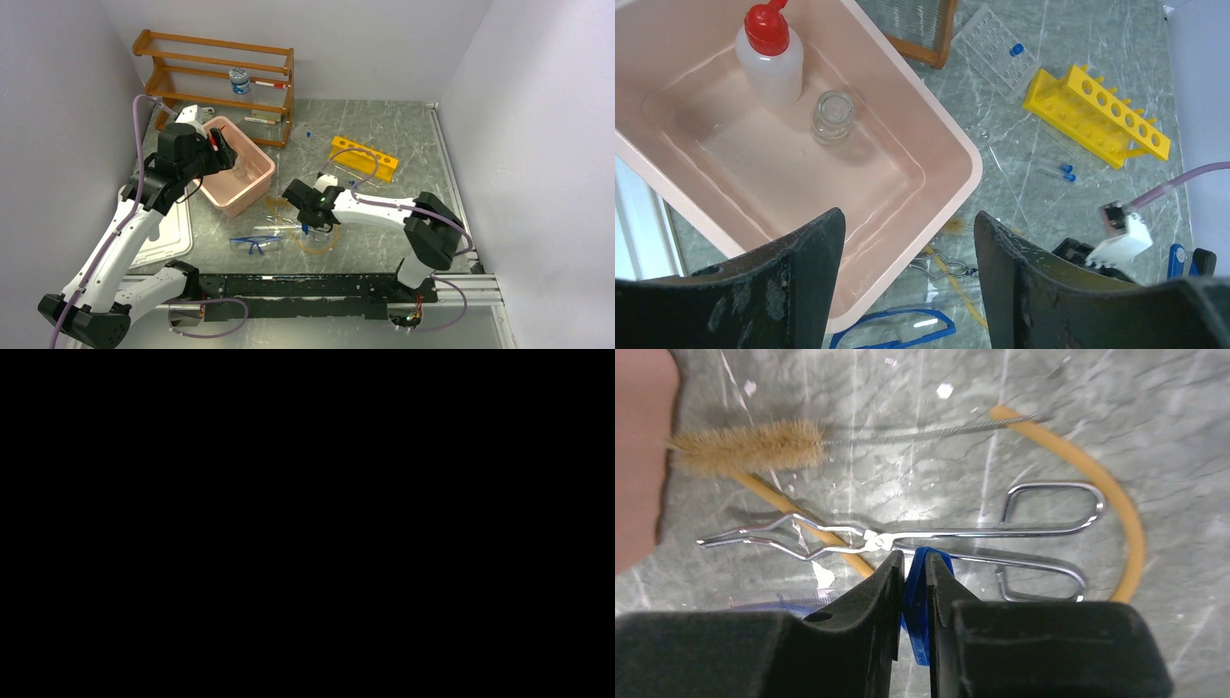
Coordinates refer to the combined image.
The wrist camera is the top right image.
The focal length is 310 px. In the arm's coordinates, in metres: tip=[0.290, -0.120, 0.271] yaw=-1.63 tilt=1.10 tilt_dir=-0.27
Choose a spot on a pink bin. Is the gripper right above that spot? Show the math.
Pink bin: pixel (761, 168)
Spot straight below the gripper: (836, 222)
Error right in the picture ≈ -0.089 m
Error up in the picture ≈ 0.061 m
Picture right, in the arm's axes = (cos(yaw), sin(yaw)) = (cos(-1.63), sin(-1.63)) = (-0.059, -0.998)
Picture up, in the arm's axes = (-sin(yaw), cos(yaw)) = (0.998, -0.059)
Move = error right × picture right + error up × picture up = -0.089 × (-0.059, -0.998) + 0.061 × (0.998, -0.059) = (0.066, 0.085) m
Target = tip + move = (0.290, -0.120) + (0.066, 0.085) = (0.356, -0.035) m
Distance to move = √(0.066² + 0.085²) = 0.108 m
Lined up (within 0.02 m)? 0.108 ≥ 0.02, so no
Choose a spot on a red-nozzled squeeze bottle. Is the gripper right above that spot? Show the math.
Red-nozzled squeeze bottle: pixel (769, 68)
Spot straight below the gripper: (836, 222)
Error right in the picture ≈ -0.081 m
Error up in the picture ≈ 0.135 m
Picture right, in the arm's axes = (cos(yaw), sin(yaw)) = (cos(-1.63), sin(-1.63)) = (-0.059, -0.998)
Picture up, in the arm's axes = (-sin(yaw), cos(yaw)) = (0.998, -0.059)
Move = error right × picture right + error up × picture up = -0.081 × (-0.059, -0.998) + 0.135 × (0.998, -0.059) = (0.140, 0.073) m
Target = tip + move = (0.290, -0.120) + (0.140, 0.073) = (0.430, -0.047) m
Distance to move = √(0.140² + 0.073²) = 0.158 m
Lined up (within 0.02 m)? 0.158 ≥ 0.02, so no
